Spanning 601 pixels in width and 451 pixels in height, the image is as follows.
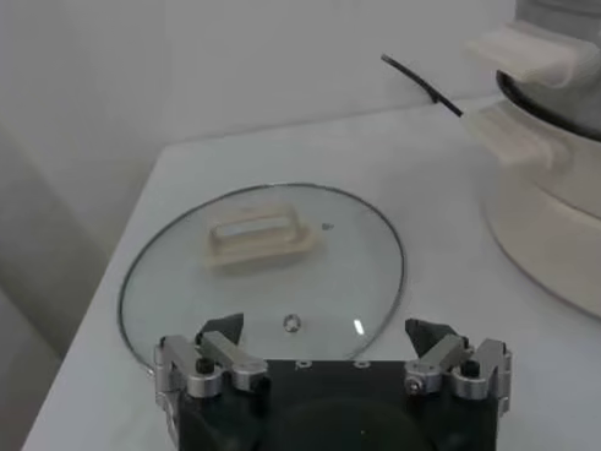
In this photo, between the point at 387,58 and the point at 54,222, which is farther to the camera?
the point at 54,222

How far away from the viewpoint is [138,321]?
366 millimetres

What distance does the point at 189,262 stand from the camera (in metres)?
0.416

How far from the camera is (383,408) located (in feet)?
0.446

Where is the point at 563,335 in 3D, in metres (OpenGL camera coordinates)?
(0.200, -0.083, -0.300)

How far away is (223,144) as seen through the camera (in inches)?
25.00

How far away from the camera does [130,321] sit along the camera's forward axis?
0.368 metres

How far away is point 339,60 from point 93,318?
0.473 metres

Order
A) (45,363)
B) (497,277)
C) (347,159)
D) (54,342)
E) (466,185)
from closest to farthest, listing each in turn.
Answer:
(497,277), (466,185), (347,159), (45,363), (54,342)

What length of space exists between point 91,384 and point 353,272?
0.242 metres

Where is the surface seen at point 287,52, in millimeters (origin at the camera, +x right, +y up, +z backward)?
(-20, 252, -587)

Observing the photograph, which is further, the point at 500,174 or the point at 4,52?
the point at 4,52

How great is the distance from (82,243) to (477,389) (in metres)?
0.773

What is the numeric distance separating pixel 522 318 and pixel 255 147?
1.395 ft

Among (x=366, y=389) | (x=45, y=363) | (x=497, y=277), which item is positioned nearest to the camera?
(x=366, y=389)

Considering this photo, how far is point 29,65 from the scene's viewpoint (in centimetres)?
56.4

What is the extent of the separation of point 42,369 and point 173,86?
53.7cm

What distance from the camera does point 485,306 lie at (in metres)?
0.331

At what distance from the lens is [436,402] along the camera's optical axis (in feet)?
0.469

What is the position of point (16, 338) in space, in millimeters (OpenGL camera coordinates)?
(-466, -185, -658)

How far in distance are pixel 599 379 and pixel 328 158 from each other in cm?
38.4

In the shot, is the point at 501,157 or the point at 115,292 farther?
the point at 115,292

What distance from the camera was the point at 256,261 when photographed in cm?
40.2
